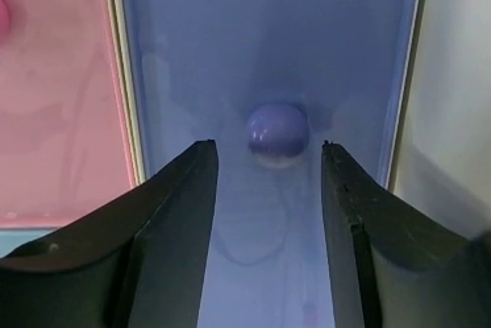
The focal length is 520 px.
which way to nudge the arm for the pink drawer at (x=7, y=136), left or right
left
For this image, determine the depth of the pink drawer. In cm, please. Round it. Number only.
15
